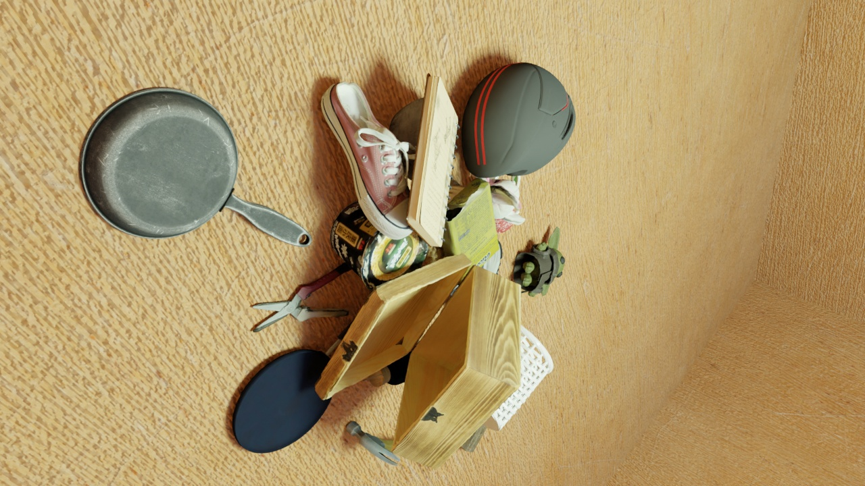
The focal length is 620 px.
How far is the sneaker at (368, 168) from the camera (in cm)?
88.1
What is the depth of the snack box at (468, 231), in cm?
113.2
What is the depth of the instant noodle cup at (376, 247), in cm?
100.0
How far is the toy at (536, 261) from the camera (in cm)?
147.1
